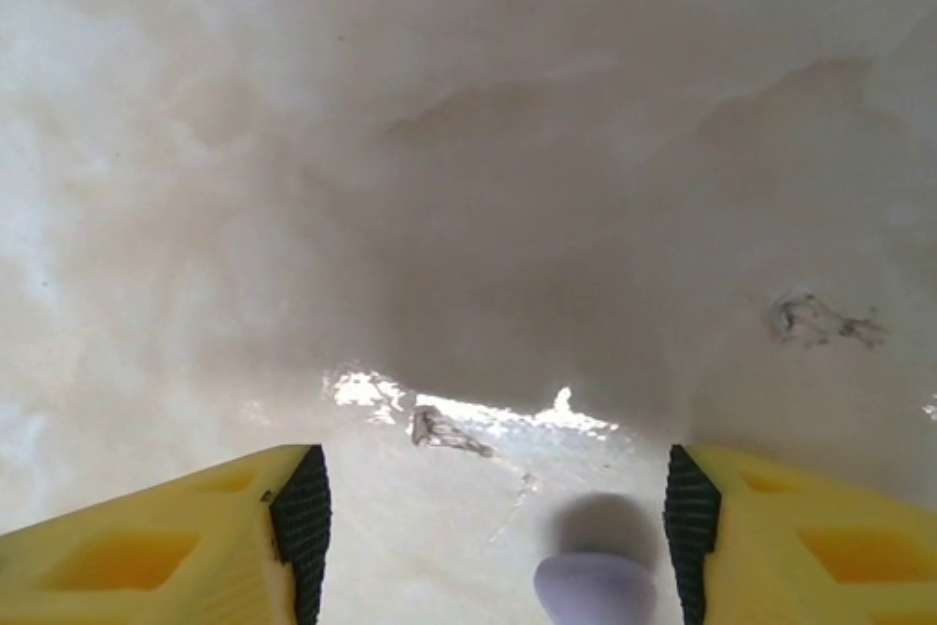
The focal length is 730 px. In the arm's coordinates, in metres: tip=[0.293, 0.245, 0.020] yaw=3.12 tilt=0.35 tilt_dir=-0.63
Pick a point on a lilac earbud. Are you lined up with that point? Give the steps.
Lilac earbud: pixel (595, 596)
Where the gripper would land: (521, 436)
Gap right in the picture ≈ 0.011 m
Gap up in the picture ≈ -0.022 m
Picture right, in the arm's axes = (cos(yaw), sin(yaw)) = (cos(3.12), sin(3.12)) = (-1.000, 0.022)
Picture up, in the arm's axes = (-sin(yaw), cos(yaw)) = (-0.022, -1.000)
Move = gap right × picture right + gap up × picture up = 0.011 × (-1.000, 0.022) + (-0.022) × (-0.022, -1.000) = (-0.011, 0.022) m
Target = tip + move = (0.293, 0.245) + (-0.011, 0.022) = (0.282, 0.267) m
Length of the move = √((-0.011)² + 0.022²) = 0.025 m
Lined up (within 0.02 m)? 0.025 ≥ 0.02, so no
